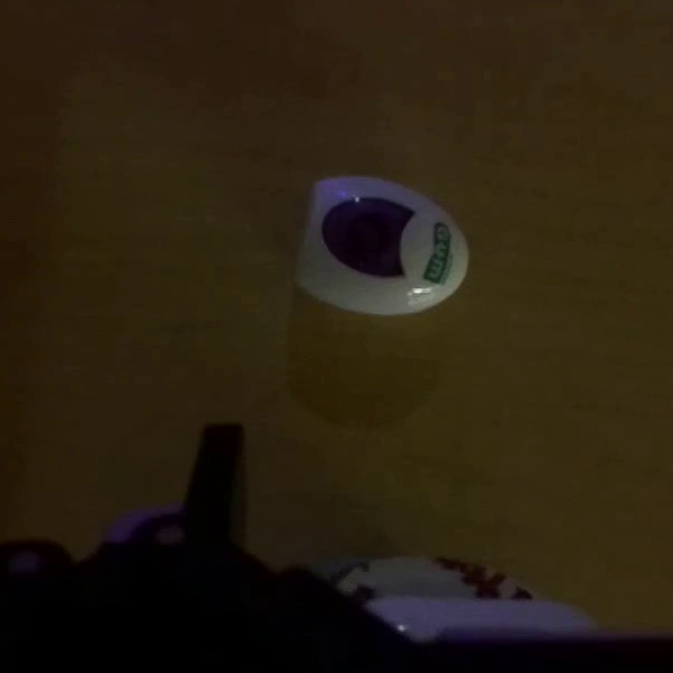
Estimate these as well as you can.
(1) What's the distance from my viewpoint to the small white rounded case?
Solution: About 9.4 inches
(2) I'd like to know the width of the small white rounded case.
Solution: About 2.0 inches
